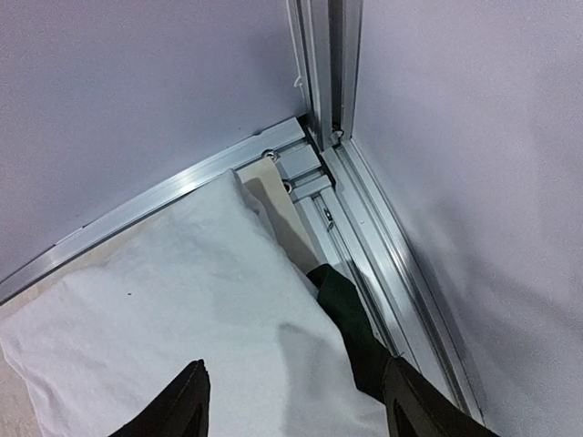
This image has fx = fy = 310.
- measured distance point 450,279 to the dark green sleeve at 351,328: 0.071 m
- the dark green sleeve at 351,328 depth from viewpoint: 0.163 m
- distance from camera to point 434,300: 0.207 m
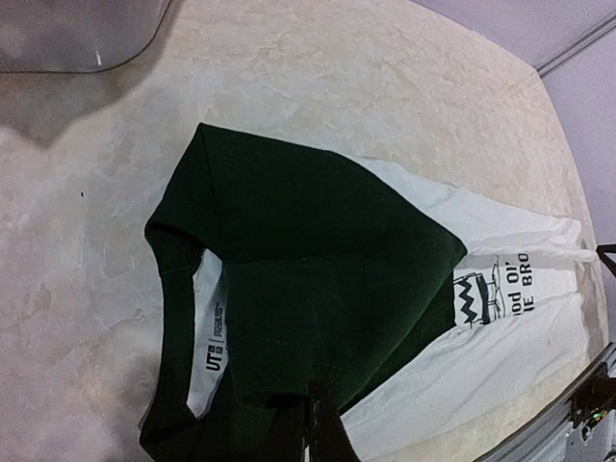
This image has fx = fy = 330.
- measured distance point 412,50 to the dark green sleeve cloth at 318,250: 0.352 m
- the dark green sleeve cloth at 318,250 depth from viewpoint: 0.261 m
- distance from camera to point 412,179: 0.339 m
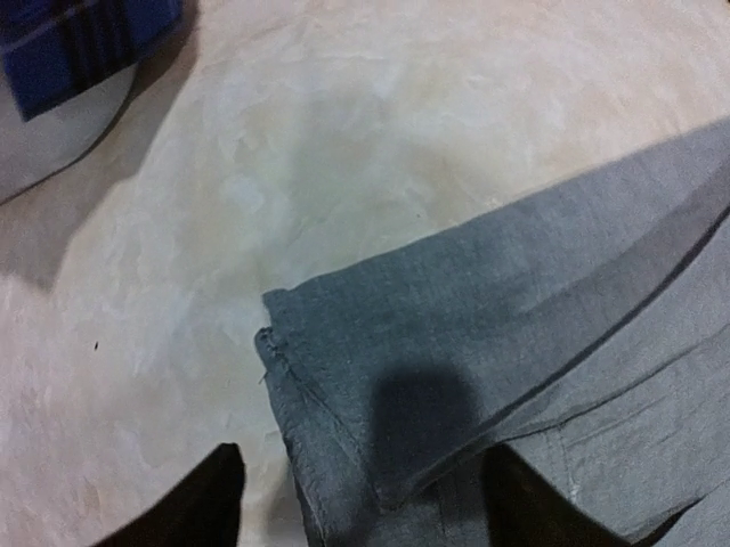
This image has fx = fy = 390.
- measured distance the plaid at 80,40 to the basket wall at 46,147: 0.079 m
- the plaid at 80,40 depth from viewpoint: 0.120 m
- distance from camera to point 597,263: 0.135 m
